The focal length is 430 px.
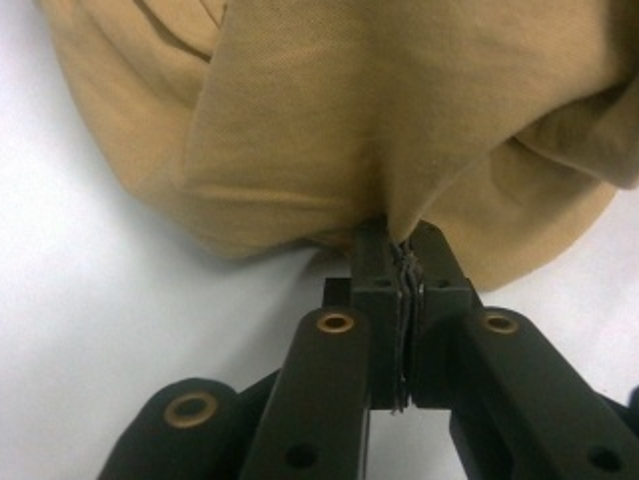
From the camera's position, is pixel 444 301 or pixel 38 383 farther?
pixel 38 383

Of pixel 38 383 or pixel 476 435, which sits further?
pixel 38 383

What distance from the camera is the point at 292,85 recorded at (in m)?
0.070

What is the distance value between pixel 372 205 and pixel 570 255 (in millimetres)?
67

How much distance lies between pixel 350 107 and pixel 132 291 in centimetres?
7.4

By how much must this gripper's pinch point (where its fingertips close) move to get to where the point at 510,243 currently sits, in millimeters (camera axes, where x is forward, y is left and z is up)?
(-12, -27, 6)

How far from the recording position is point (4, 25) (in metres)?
0.150

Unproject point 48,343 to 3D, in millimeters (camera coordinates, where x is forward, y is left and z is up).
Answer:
(107, 64, -24)

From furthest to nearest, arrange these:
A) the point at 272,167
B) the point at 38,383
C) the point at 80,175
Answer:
the point at 80,175 → the point at 38,383 → the point at 272,167

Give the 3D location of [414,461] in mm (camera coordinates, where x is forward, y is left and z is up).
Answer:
(96, -22, -50)

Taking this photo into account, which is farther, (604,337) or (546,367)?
(604,337)

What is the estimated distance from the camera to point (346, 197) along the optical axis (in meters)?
0.090

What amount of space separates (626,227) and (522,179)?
55 mm

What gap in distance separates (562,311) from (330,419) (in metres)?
0.088

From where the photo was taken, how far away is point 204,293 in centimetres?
11.2

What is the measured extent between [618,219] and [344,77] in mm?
104

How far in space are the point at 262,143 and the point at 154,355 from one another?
60 mm

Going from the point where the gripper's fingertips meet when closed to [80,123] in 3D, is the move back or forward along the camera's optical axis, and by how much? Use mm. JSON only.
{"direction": "forward", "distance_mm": 22}

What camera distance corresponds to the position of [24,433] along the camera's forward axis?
0.098 m

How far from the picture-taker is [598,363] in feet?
0.348

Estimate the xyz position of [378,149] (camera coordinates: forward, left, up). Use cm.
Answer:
(8.0, -1.1, 1.7)

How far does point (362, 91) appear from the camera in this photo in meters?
0.071

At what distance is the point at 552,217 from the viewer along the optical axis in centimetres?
9.9

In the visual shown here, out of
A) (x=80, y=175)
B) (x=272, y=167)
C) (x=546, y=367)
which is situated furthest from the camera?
(x=80, y=175)

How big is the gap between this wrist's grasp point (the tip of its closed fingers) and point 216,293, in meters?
0.045

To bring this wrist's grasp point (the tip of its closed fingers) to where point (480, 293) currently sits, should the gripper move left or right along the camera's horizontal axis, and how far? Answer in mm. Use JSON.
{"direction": "right", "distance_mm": 20}

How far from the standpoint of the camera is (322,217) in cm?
9.4
